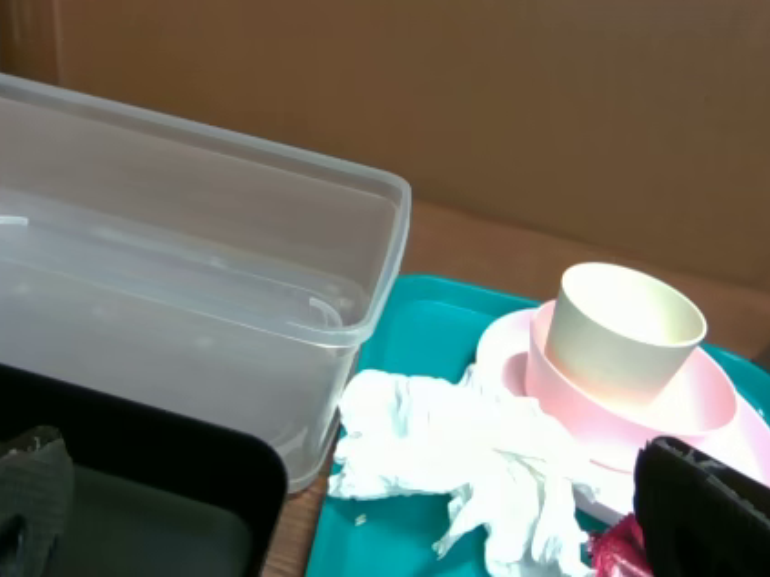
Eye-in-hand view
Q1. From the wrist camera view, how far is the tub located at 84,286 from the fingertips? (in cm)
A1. 20.7

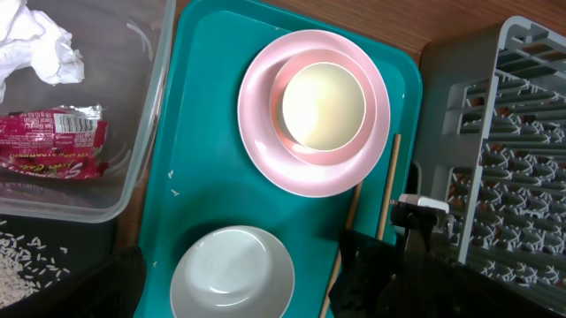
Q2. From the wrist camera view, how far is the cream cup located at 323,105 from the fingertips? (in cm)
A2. 19.0

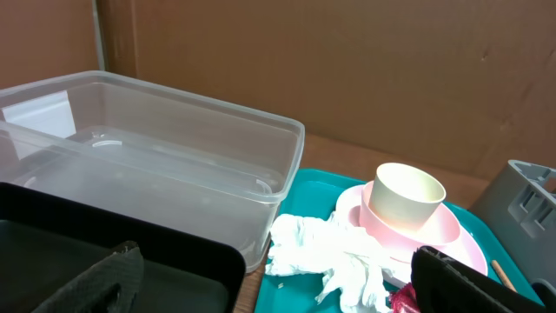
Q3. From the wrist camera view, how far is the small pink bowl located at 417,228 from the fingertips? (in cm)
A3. 26.8

